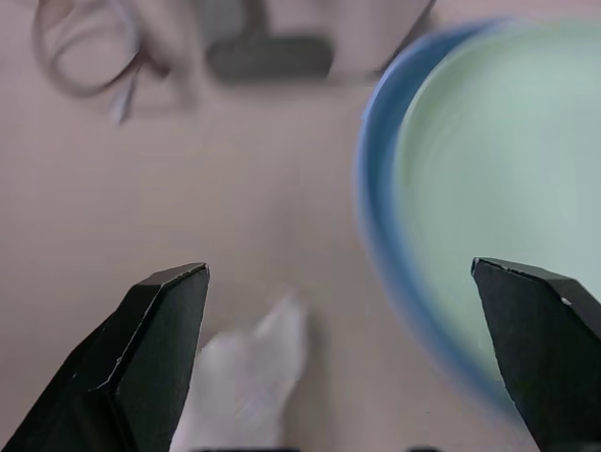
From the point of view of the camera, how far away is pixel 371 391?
15.6cm

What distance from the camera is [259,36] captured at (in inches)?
6.80

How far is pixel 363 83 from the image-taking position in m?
0.204

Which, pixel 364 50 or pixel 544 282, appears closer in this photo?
pixel 544 282

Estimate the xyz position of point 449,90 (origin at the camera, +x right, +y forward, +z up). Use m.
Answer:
(0.064, 0.174, 0.058)

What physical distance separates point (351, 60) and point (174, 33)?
0.088 meters

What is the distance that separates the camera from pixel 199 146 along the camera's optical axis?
0.178m

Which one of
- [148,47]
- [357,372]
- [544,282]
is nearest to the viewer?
[544,282]

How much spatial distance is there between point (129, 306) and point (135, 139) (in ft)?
0.396

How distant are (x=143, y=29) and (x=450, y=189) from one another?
0.161 meters

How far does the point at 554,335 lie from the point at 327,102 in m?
0.151

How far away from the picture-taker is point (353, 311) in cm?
16.5

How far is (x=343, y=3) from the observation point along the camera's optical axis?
0.212 meters

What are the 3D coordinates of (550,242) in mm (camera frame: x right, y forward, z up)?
(107, 172, -7)

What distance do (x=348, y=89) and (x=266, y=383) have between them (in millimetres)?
142

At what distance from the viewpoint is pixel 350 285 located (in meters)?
0.169

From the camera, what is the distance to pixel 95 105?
0.574ft

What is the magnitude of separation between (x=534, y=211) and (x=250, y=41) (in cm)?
14.2

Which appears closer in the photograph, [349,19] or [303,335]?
[303,335]

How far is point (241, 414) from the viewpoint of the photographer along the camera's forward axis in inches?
5.66

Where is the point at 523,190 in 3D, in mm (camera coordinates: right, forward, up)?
(98, 177, 16)

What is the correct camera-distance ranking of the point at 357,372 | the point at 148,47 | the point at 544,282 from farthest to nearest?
1. the point at 148,47
2. the point at 357,372
3. the point at 544,282
